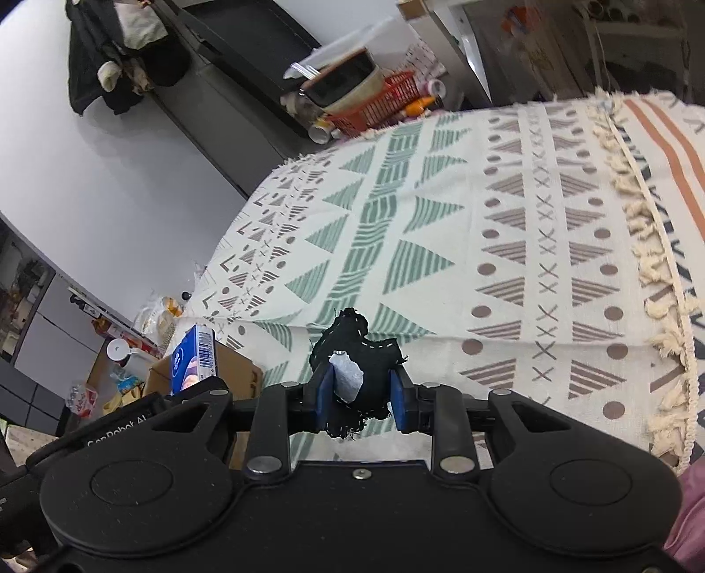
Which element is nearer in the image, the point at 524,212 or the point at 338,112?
the point at 524,212

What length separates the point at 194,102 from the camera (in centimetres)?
120.2

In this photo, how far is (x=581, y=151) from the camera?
315 mm

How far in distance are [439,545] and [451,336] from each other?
249 millimetres

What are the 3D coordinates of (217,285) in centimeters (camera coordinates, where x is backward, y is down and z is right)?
(-59.0, -1.0, -27.6)

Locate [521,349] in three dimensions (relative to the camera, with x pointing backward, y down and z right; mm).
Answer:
(-239, 47, 128)

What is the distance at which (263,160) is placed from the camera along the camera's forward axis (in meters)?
1.46

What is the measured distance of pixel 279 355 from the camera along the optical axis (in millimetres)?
397

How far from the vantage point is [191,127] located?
1356 mm

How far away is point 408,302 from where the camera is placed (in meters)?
0.33

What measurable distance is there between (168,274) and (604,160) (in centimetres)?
163.0

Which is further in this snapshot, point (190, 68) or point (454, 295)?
point (190, 68)

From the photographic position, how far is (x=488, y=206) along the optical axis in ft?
1.13

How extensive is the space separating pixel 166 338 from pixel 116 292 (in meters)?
0.33

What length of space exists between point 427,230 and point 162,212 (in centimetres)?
145.2

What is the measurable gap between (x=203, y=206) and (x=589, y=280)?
1702mm

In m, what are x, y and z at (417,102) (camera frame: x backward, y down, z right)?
(-0.583, -0.382, 0.114)

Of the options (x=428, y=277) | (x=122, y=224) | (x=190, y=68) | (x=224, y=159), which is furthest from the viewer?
(x=224, y=159)

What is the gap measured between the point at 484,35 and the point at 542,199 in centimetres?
67.7

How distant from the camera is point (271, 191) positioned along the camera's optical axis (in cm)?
68.0

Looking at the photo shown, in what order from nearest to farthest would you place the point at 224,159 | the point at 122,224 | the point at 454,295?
the point at 454,295
the point at 122,224
the point at 224,159

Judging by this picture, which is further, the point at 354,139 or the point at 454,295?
the point at 354,139

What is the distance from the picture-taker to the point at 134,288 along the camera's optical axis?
4.046 feet
